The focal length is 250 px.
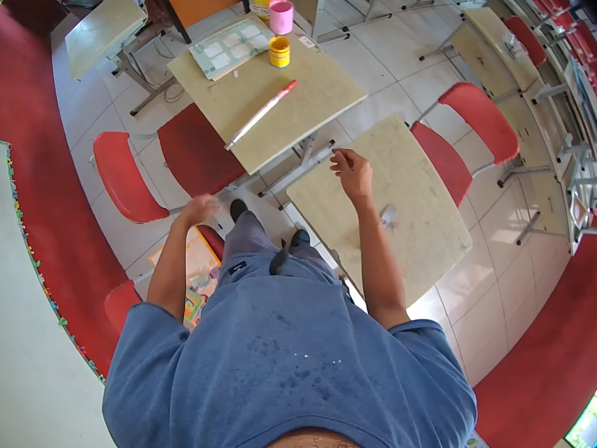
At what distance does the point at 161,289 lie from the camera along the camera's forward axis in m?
0.41

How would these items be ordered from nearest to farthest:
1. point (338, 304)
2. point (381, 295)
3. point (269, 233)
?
point (338, 304), point (381, 295), point (269, 233)

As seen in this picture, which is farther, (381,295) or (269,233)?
(269,233)

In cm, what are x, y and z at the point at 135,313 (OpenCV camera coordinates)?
(-24.2, 13.2, 28.8)

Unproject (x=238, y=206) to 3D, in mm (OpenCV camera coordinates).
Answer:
(-364, -106, 1466)

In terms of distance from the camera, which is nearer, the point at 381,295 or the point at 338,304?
the point at 338,304

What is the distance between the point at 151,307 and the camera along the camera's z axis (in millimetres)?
313

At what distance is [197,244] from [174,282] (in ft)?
2.19

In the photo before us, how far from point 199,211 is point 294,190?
1.073 feet

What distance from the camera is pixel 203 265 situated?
106.3 centimetres

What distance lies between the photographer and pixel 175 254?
1.569 ft

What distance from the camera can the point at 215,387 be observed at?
18.1 cm

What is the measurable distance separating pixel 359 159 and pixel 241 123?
441 millimetres

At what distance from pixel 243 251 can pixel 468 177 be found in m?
1.27

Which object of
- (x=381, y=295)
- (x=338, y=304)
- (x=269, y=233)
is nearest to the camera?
(x=338, y=304)

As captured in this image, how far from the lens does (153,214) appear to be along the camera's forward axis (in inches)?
33.45

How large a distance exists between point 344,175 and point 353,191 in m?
0.04

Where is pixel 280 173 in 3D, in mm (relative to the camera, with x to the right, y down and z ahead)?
(-107, -304, 1466)

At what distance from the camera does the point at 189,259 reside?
41.50 inches

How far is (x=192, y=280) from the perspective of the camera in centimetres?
105.1

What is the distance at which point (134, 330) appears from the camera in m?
0.25

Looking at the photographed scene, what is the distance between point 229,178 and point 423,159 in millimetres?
801
